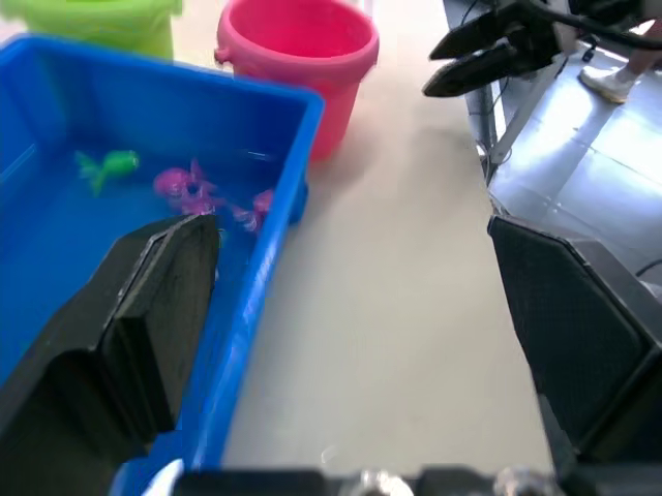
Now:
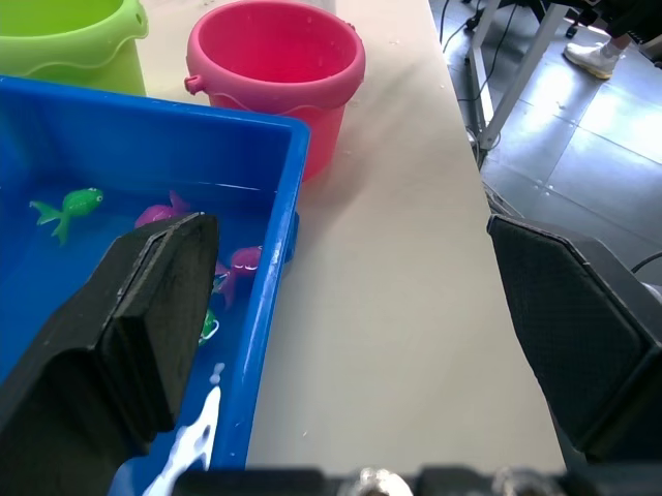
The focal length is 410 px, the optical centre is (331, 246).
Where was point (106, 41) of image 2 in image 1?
[146, 13]
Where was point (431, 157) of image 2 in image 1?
[436, 146]
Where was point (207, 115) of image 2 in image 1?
[232, 81]
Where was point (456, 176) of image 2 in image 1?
[458, 164]
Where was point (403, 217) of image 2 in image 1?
[406, 196]
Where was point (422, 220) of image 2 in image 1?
[423, 200]
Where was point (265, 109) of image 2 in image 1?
[284, 80]
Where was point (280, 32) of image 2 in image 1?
[303, 19]
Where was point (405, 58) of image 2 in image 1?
[419, 58]
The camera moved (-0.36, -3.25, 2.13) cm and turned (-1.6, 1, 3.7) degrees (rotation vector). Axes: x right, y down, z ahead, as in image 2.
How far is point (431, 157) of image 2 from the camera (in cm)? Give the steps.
In image 1: (436, 146)
Lens distortion: small
With the camera's turn undone = (436, 146) rotated by (1.6, -1, -3.7) degrees = (422, 128)
Shift in y = 128 - 157 = -29 px
Pixels from centre = 128 - 246 = -118 px
Depth = (focal length * move down - pixels from centre * move ahead) / shift = (410 * (-3.25) - (-118) * 2.13) / (-29) = (-1332.5 - (-251.34)) / (-29) = -1081.16 / (-29) = 37.3 cm
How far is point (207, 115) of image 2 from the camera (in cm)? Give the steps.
In image 1: (232, 81)
Lens distortion: small
With the camera's turn undone = (232, 81) rotated by (1.6, -1, -3.7) degrees = (212, 74)
Shift in y = 74 - 115 = -41 px
Pixels from centre = 74 - 246 = -172 px
Depth = (focal length * move down - pixels from centre * move ahead) / shift = (410 * (-3.25) - (-172) * 2.13) / (-41) = (-1332.5 - (-366.36)) / (-41) = -966.14 / (-41) = 23.6 cm
